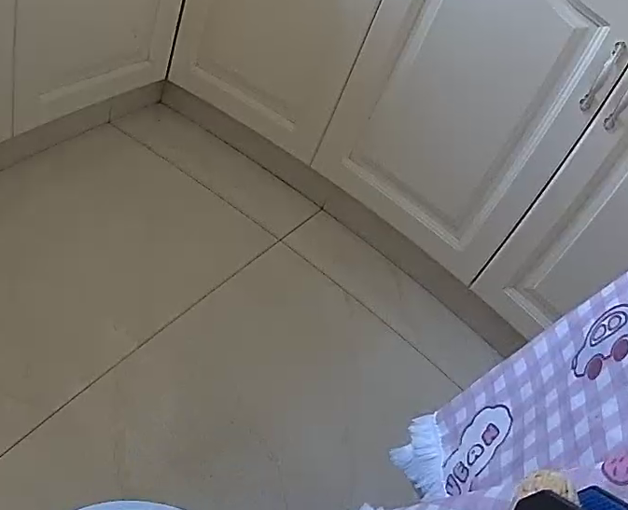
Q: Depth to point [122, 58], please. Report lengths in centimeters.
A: approx. 112.7 cm
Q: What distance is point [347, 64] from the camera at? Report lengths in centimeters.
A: approx. 107.7 cm
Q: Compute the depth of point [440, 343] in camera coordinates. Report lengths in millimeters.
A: approx. 1126 mm
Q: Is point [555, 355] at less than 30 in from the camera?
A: yes
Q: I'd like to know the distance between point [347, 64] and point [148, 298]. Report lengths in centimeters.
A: approx. 58.0 cm
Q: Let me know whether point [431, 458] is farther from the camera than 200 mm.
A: yes
